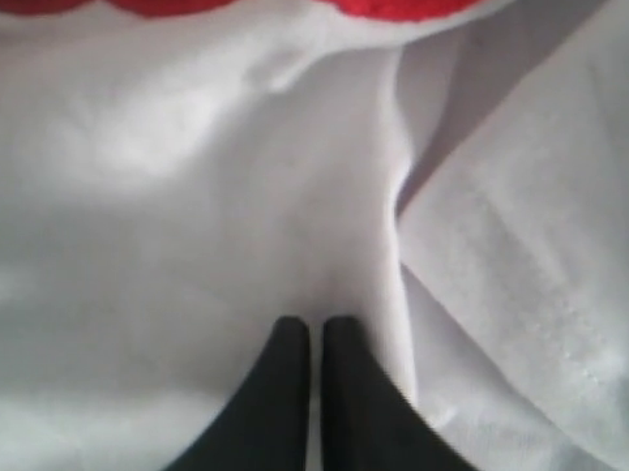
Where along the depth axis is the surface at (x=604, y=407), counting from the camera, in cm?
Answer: It's roughly 12.8 cm from the lens.
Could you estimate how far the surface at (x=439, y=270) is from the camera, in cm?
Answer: 12.9 cm, roughly.
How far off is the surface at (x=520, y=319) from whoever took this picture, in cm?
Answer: The depth is 12.8 cm.
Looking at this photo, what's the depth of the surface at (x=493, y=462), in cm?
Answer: Approximately 13.3 cm.
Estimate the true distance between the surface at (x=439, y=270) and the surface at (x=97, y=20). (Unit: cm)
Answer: approx 8.0 cm
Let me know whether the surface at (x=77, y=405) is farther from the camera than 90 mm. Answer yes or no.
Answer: yes
